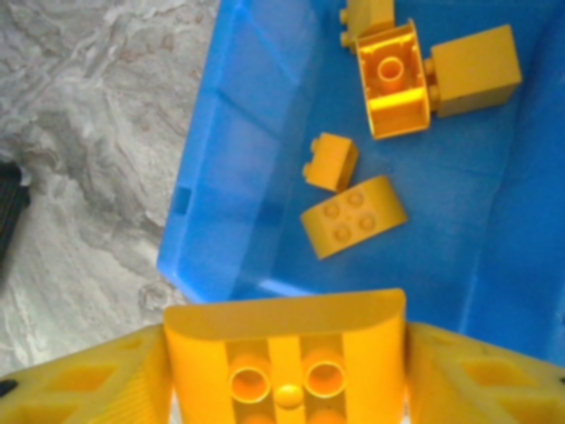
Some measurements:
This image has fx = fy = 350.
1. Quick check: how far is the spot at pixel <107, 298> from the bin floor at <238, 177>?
19.7 centimetres
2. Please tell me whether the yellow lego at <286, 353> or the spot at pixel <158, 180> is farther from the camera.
The spot at pixel <158, 180>
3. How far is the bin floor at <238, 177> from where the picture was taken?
18.4 centimetres
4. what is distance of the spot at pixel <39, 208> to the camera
33.1 centimetres
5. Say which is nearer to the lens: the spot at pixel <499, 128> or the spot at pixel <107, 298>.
The spot at pixel <499, 128>
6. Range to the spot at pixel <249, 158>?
19.0 centimetres
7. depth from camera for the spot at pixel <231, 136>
17.0 centimetres
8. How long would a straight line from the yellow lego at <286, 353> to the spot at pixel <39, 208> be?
35.2 centimetres
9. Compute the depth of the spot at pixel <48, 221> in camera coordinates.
32.6 centimetres
